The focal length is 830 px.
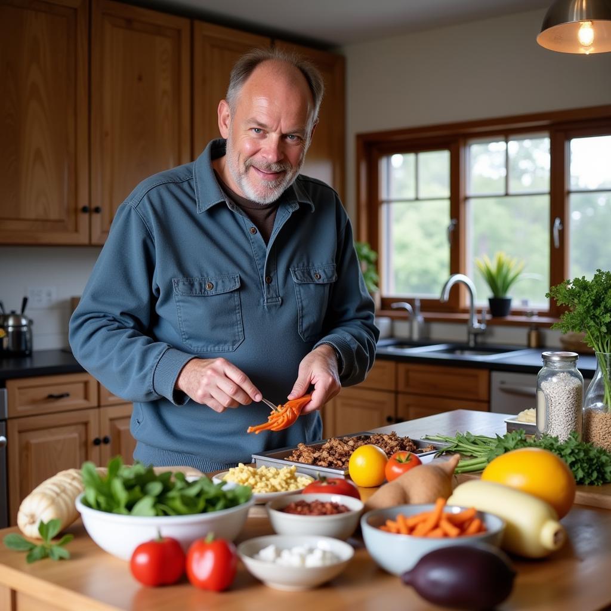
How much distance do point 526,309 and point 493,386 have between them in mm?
914

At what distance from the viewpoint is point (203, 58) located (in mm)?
4355

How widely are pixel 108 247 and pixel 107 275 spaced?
73 mm

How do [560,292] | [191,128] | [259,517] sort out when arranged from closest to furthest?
[259,517] < [560,292] < [191,128]

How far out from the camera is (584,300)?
6.20 ft

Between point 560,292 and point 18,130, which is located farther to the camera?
point 18,130

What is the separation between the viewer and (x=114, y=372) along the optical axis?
192cm

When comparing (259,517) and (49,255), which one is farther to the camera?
(49,255)

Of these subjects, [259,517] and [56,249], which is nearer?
[259,517]

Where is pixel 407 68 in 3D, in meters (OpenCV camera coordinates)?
(0.61, -1.40, 4.90)

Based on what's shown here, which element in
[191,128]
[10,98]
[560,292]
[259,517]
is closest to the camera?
[259,517]

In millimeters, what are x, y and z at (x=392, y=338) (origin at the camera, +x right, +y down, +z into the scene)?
(528, 201, 5031)

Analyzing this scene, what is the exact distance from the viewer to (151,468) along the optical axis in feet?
4.18

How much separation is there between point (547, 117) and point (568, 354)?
2.74 meters

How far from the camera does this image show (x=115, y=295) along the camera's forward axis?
2.00 meters

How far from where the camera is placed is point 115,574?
3.90ft

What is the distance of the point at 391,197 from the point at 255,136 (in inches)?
129

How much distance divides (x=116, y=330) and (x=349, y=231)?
80 cm

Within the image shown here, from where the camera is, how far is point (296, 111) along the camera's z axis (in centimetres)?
204

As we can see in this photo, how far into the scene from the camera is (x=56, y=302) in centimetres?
427

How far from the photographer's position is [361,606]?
107 centimetres

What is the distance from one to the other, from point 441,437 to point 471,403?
2015 mm

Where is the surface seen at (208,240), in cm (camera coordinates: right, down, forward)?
(-25, -16, 210)
